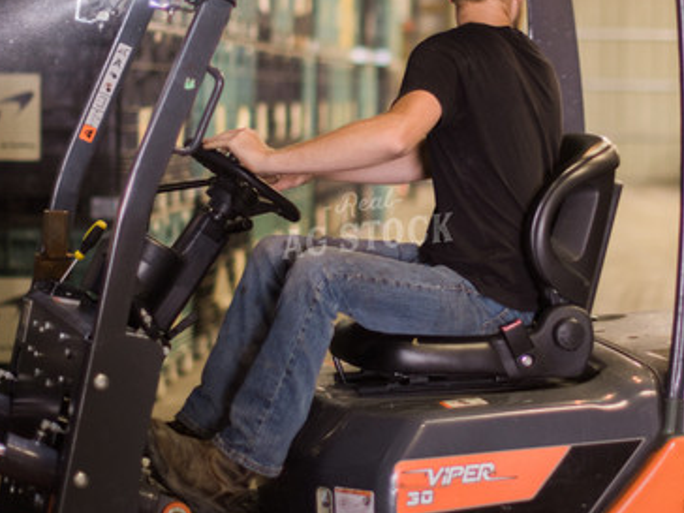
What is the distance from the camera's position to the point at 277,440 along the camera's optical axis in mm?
3347

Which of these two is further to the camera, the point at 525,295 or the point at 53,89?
the point at 53,89

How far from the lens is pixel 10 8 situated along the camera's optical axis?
6.61 metres

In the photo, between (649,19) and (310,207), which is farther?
(649,19)

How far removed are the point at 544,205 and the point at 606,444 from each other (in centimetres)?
53

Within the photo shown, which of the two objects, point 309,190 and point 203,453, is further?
point 309,190

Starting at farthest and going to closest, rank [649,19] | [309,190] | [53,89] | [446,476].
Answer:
[649,19] > [309,190] > [53,89] > [446,476]

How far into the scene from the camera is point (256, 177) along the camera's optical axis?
10.7 feet

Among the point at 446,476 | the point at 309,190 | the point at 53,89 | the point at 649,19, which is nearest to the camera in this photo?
the point at 446,476

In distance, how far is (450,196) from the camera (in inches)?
137

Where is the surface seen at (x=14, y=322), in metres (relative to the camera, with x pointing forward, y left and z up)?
(6.61, 1.33, -0.27)

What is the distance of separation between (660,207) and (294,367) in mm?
19030

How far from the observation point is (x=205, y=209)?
3332mm

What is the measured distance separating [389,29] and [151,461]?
14454 millimetres

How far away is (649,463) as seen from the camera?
338 centimetres

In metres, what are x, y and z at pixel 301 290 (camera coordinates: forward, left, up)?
(3.32, 0.08, -0.07)

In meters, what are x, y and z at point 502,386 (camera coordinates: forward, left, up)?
(3.53, -0.36, -0.29)

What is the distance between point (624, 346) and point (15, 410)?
4.85 feet

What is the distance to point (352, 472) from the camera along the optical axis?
130 inches

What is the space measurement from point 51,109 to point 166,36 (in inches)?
28.0

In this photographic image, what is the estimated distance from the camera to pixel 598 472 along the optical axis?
11.1 ft

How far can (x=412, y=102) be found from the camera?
331 cm

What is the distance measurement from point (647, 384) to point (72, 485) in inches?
49.2
